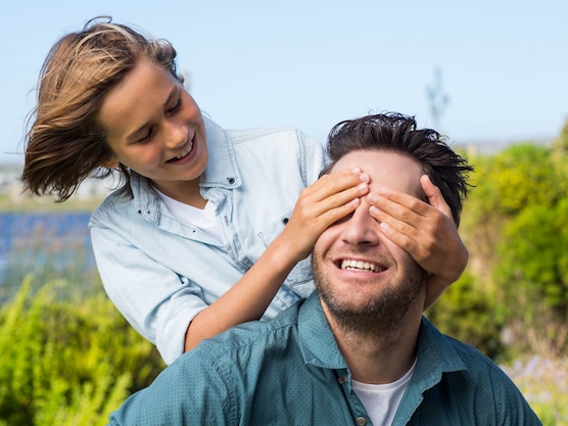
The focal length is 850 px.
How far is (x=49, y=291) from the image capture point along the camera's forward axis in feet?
23.3

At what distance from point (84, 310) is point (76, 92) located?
14.6 feet

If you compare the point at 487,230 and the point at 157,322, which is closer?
the point at 157,322

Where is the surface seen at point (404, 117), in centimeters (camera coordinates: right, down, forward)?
(36, -28, 251)

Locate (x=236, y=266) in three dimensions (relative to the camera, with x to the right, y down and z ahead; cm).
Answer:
(-15, 17, 271)

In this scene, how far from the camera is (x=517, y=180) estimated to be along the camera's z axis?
8933 millimetres

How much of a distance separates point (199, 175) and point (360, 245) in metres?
0.71

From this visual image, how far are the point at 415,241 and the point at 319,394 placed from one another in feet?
1.53

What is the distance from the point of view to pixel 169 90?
8.15 feet

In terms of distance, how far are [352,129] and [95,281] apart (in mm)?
5941

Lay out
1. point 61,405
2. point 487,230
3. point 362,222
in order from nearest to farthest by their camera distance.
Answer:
point 362,222
point 61,405
point 487,230

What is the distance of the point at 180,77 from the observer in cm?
282

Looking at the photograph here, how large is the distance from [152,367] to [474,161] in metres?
5.22

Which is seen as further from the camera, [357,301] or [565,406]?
[565,406]

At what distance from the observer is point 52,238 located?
8.36 meters

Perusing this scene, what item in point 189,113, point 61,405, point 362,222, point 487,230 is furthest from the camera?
point 487,230

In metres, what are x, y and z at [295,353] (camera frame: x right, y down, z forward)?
(0.03, 0.37, 2.22)

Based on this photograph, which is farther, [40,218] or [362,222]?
[40,218]

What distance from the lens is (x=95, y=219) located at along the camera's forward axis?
2.82 m

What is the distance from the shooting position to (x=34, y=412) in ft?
16.3

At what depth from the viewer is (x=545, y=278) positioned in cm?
788

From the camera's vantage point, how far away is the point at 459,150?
8.26 meters

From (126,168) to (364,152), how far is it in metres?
0.89
